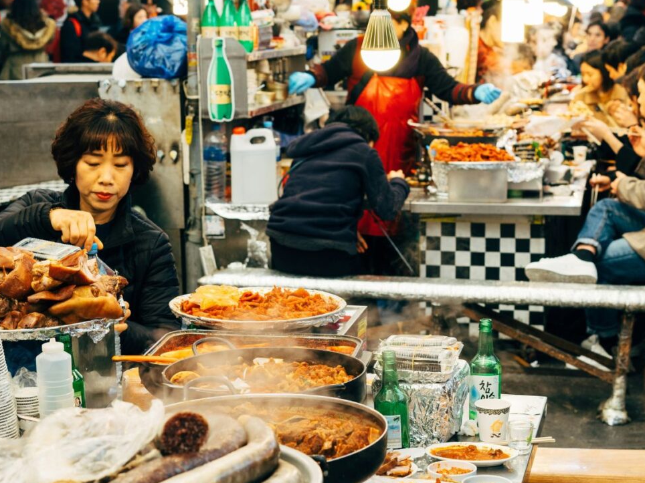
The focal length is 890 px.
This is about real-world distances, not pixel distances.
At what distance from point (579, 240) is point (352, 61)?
278 centimetres

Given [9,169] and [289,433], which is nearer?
[289,433]

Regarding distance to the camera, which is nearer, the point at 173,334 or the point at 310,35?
the point at 173,334

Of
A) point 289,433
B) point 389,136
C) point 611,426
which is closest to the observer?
point 289,433

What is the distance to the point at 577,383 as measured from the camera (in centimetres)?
649

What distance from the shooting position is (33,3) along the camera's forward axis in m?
10.8

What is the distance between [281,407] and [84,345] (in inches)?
26.7

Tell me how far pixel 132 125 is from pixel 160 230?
0.51 m

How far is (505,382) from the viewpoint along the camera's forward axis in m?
6.43

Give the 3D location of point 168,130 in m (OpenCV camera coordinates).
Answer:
(-1.15, -0.83, 6.66)

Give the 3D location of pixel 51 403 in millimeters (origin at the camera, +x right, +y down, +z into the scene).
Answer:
(-698, 418, 2305)

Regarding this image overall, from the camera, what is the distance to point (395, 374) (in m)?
2.85

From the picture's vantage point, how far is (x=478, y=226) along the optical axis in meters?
6.64

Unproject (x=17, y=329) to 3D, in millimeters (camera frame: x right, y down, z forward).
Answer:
(-845, 245, 2485)

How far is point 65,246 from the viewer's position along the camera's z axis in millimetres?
2793

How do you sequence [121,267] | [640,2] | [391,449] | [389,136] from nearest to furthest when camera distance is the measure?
[391,449], [121,267], [389,136], [640,2]

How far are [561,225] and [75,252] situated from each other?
5.71 m

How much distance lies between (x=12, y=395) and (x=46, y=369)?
104 mm

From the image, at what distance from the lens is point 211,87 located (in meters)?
6.34

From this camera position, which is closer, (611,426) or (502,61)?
(611,426)

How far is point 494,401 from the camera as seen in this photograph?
116 inches

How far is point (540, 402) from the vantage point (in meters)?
3.41

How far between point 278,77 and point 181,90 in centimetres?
160
